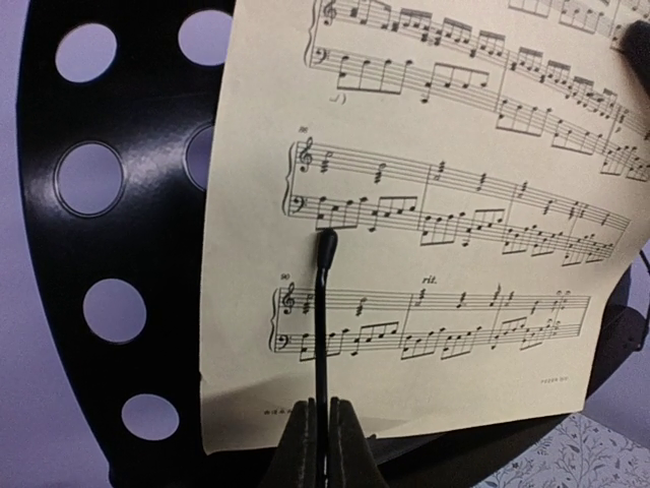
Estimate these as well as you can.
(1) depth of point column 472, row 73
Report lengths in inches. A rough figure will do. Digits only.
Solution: 4
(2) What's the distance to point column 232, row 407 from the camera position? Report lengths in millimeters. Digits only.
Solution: 113
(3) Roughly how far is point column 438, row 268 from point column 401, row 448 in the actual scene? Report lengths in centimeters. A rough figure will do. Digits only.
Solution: 9
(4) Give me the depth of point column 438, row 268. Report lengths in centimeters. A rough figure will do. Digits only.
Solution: 12
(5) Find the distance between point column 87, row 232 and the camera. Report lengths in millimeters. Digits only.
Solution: 89
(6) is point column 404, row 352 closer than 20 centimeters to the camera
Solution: yes
